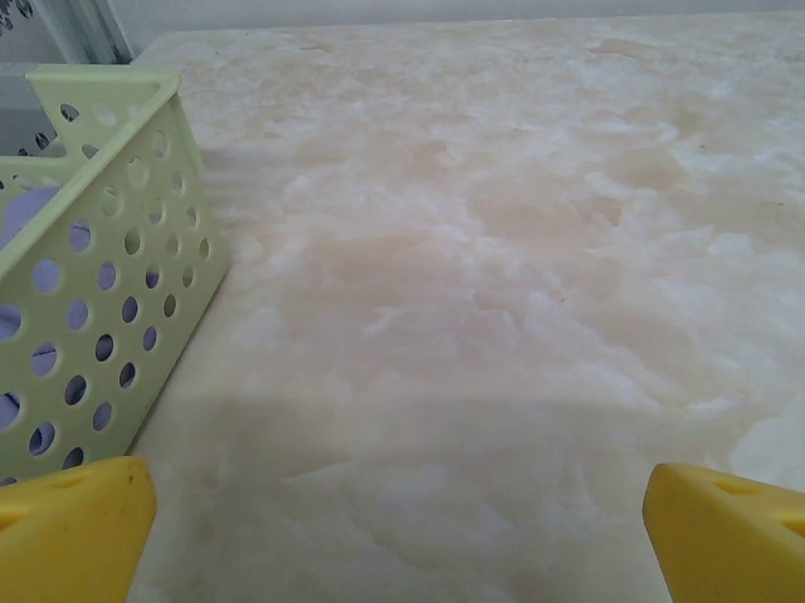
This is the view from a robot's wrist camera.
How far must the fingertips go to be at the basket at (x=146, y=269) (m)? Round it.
The gap is 0.12 meters.
